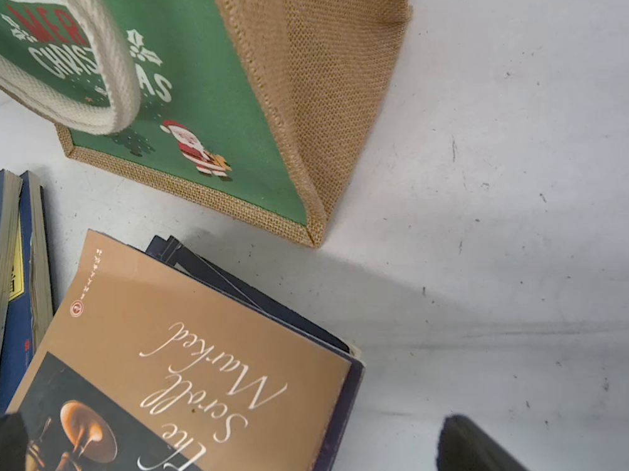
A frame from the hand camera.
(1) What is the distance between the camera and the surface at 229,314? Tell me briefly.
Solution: Around 7.6 inches.
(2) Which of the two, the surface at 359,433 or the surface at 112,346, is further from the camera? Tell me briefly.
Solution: The surface at 359,433 is further.
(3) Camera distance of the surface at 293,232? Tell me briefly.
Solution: That's 11.1 inches.
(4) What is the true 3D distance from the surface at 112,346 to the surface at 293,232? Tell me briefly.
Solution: Just about 5.1 inches.
